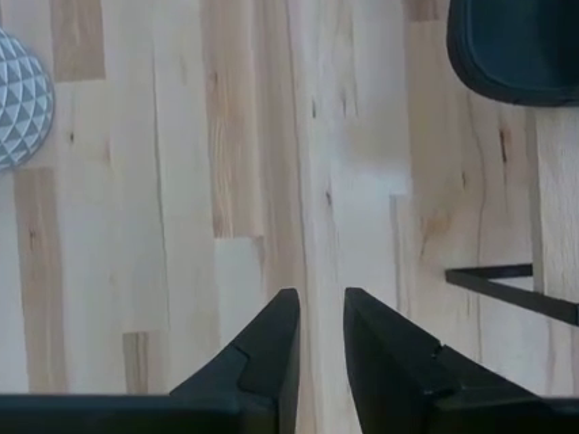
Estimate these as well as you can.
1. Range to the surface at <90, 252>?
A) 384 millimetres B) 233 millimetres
A
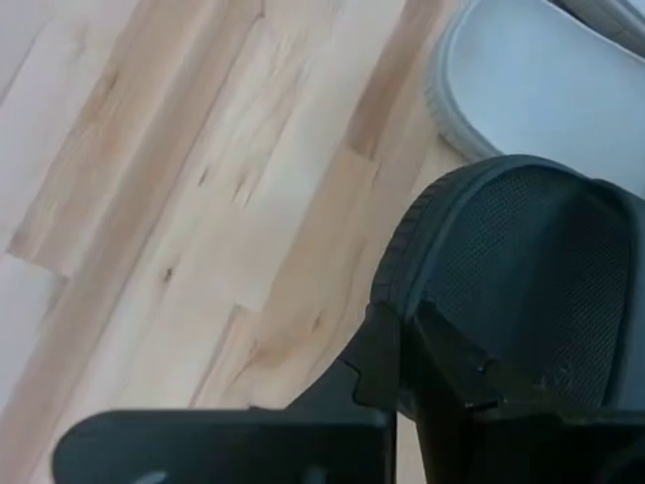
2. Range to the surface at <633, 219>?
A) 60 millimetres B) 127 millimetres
B
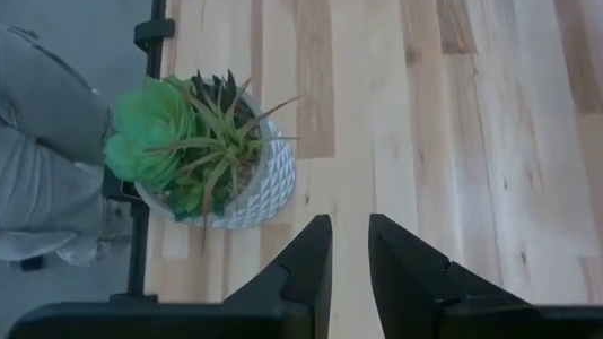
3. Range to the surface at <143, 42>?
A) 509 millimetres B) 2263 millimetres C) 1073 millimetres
A
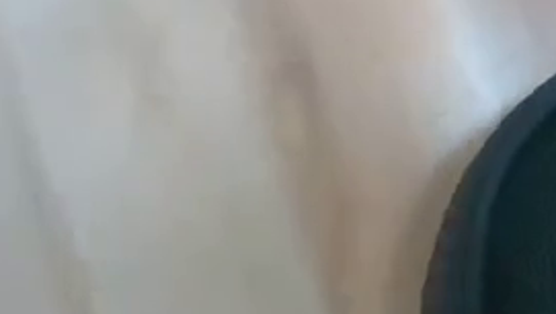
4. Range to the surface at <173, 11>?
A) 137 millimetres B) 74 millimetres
A
